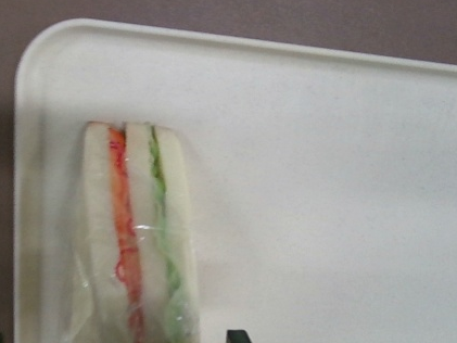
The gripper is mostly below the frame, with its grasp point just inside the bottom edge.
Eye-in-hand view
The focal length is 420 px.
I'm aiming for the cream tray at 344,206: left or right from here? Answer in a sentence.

Aligning the TCP with the cream tray at 344,206 requires a shift to the right.

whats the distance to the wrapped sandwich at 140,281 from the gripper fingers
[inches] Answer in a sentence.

The wrapped sandwich at 140,281 is located 0.9 in from the end effector's fingertips.

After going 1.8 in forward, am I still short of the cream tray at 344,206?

Yes.

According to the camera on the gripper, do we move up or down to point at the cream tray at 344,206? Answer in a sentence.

To point straight at the cream tray at 344,206, the robot's hand shifts in its camera picture up.

